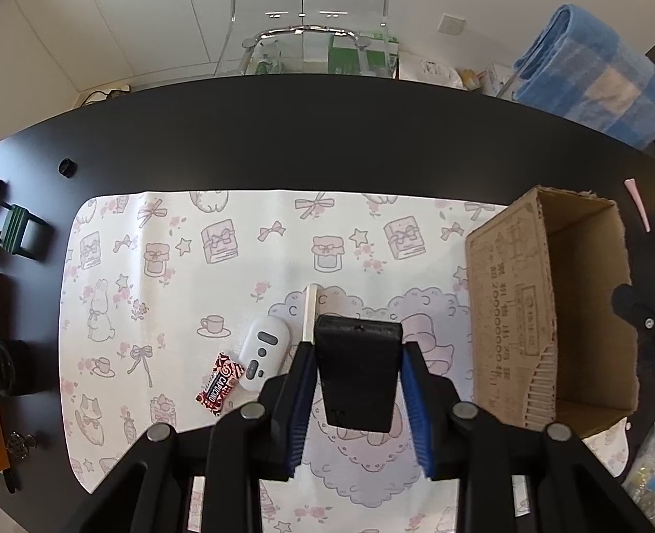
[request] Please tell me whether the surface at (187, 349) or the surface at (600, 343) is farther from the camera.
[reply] The surface at (187, 349).
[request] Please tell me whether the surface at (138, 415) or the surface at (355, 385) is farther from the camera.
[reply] The surface at (138, 415).
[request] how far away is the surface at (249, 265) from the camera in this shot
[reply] Roughly 12.3 inches.
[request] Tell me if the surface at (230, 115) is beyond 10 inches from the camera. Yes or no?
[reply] Yes.
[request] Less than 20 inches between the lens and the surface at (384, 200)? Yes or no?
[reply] Yes.
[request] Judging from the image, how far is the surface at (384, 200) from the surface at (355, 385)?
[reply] Roughly 9.5 inches.
